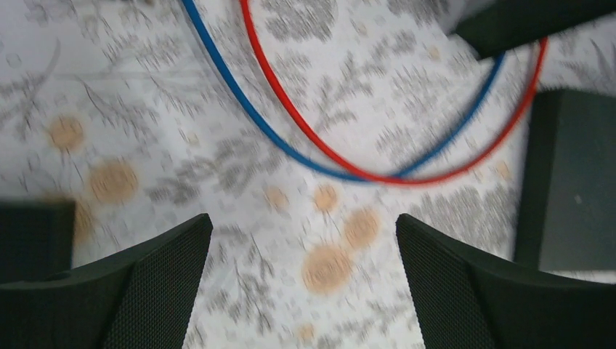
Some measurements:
Measured from the camera, the switch located at (574, 189) is ten inches away.
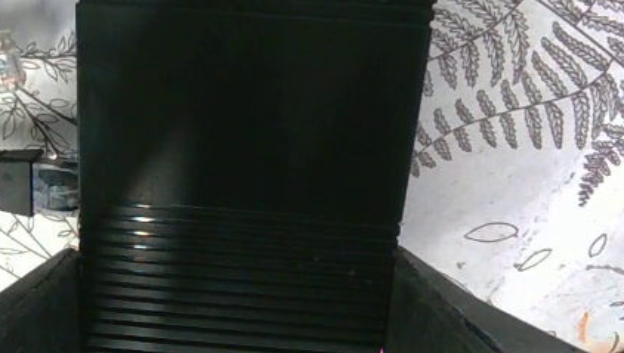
Measured from the camera, pixel (478, 268) is six inches away.
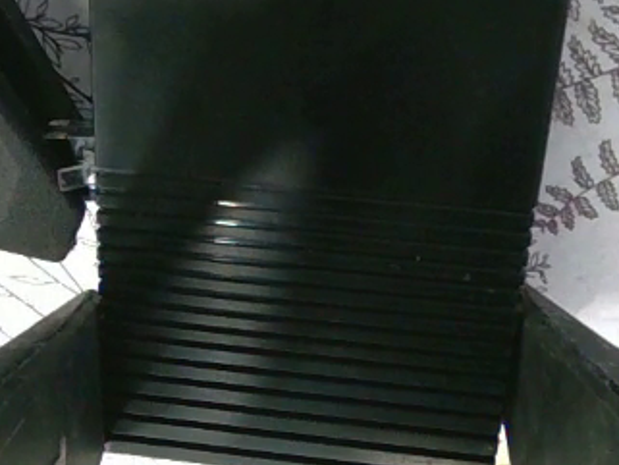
Measured from the camera, pixel (270, 265) is five inches away.
